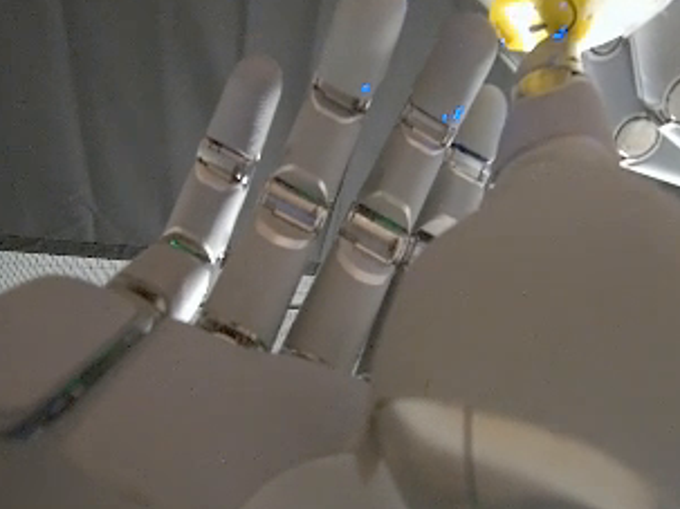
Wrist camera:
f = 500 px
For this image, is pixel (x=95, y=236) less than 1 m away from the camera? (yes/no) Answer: yes
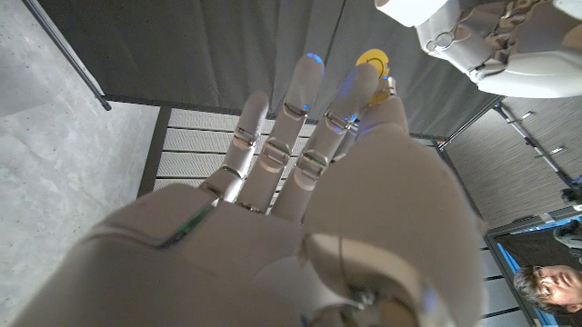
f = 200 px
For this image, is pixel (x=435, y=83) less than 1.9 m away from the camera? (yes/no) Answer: yes
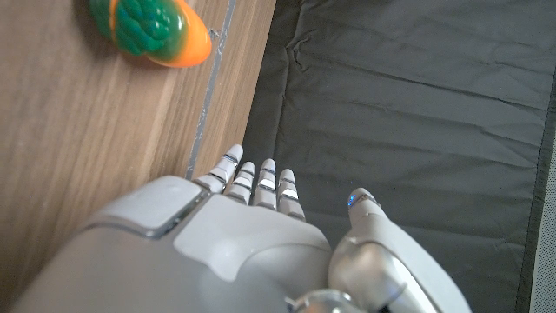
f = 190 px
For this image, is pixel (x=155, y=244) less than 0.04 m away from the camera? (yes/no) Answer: no
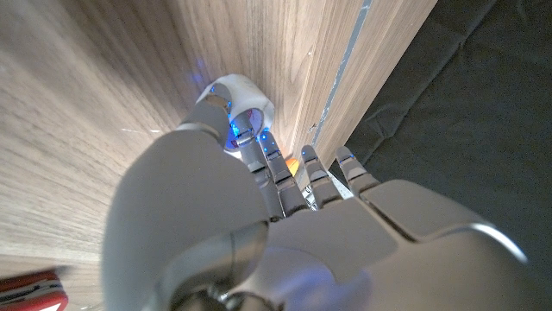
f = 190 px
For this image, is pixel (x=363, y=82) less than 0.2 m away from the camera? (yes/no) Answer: no
